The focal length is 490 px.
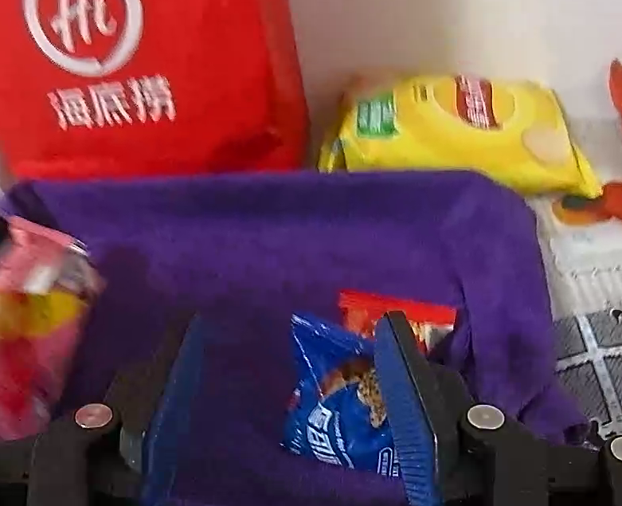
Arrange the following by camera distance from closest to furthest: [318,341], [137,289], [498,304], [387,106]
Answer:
[318,341] < [498,304] < [137,289] < [387,106]

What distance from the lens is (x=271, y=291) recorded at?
0.881 ft

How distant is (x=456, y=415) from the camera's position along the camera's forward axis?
3.28 inches

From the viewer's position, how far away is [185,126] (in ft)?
0.952

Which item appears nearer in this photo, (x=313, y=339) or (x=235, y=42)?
(x=313, y=339)

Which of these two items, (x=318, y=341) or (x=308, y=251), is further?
(x=308, y=251)

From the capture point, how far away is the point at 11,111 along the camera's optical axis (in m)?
0.295

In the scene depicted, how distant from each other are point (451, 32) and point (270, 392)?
11.56 inches

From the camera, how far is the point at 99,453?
72mm

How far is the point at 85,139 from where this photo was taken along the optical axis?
1.004 feet

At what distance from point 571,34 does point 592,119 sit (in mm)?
82

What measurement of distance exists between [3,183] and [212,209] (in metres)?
0.205

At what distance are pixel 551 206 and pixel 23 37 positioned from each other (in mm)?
366

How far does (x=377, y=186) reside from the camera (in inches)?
11.23

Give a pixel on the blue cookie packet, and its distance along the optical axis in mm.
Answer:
(339, 405), 180 mm

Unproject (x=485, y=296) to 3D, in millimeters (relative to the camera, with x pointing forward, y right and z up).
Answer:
(227, 84, -22)

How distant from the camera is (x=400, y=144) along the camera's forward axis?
300 mm

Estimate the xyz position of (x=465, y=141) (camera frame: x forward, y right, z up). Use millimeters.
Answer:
(299, 100, 70)
